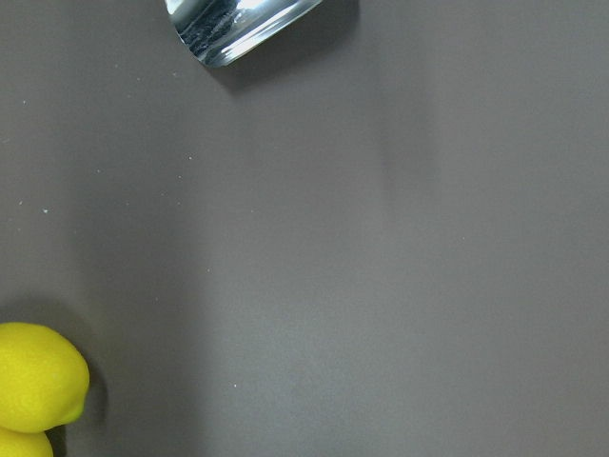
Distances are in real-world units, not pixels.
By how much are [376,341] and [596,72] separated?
264 mm

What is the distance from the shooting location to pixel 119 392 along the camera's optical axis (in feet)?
1.14

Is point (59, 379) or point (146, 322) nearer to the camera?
point (59, 379)

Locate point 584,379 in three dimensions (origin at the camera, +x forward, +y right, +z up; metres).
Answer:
(0.348, 0.222, -0.121)

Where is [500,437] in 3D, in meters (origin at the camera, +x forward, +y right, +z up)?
(0.351, 0.156, -0.168)

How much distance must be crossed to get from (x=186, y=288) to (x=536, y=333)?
0.28 metres

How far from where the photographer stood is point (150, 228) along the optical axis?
1.111ft

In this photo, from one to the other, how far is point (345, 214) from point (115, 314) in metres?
0.20

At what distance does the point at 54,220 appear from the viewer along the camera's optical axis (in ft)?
1.11

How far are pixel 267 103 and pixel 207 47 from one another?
5.7 cm

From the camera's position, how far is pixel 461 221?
1.112 feet

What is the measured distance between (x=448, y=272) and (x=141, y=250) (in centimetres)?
23.9

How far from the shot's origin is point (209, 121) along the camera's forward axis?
33.3cm

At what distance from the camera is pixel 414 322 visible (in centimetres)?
34.5

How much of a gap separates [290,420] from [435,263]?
0.17 meters

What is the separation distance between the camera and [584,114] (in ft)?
1.09

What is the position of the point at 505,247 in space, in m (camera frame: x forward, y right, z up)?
(0.340, 0.155, -0.015)

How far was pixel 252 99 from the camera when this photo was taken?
1.089 feet

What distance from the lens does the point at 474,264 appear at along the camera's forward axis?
1.120ft

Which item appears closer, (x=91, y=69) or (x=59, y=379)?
(x=59, y=379)
